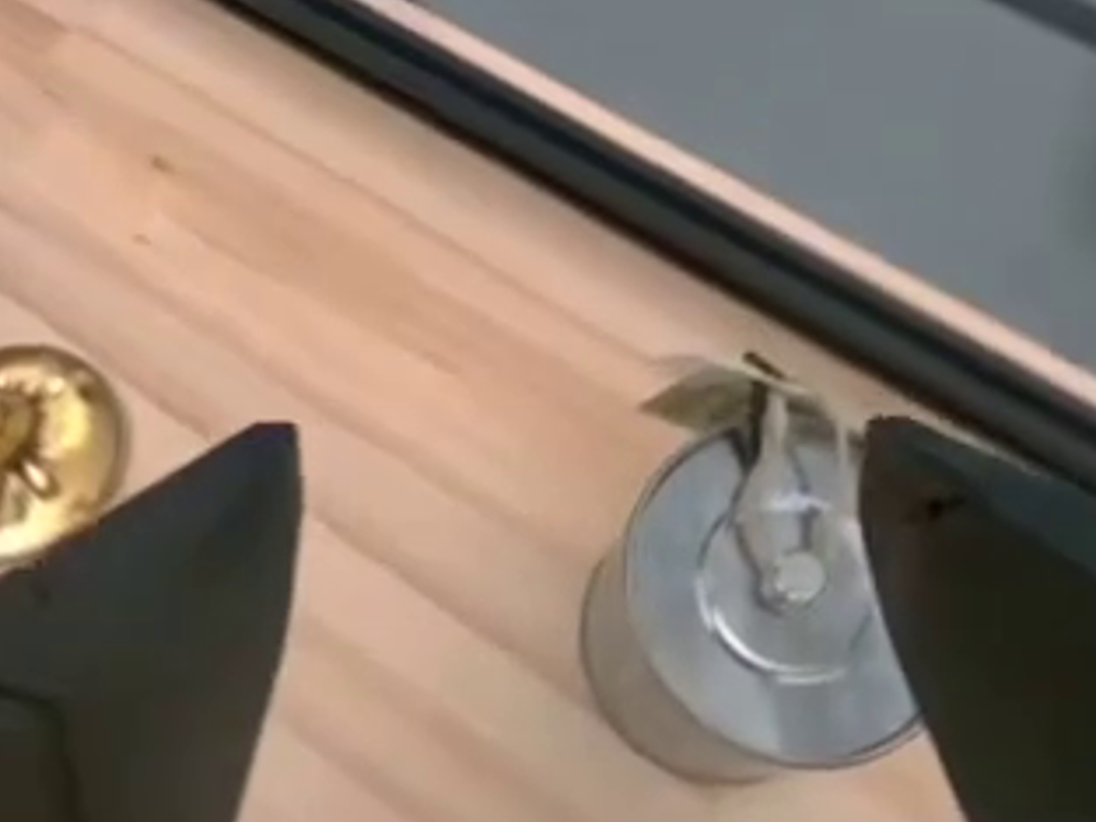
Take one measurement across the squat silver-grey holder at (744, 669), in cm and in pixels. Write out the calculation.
True size: about 8.9 cm
Edges: (679, 379), (770, 774)
Apparent size = sqrt((770 - 679)^2 + (774 - 379)^2) = 405 px
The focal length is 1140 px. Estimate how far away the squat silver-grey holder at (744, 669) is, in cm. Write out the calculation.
Depth = focal length * true size / apparent size = 1140 * 8.9 / 405 = 25.1 cm
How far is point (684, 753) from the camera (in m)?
0.279
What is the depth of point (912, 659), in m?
0.098
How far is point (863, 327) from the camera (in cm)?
35.6
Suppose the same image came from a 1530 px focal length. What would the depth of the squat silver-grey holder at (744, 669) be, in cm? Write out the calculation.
Depth = focal length * true size / apparent size = 1530 * 8.9 / 405 = 33.6 cm
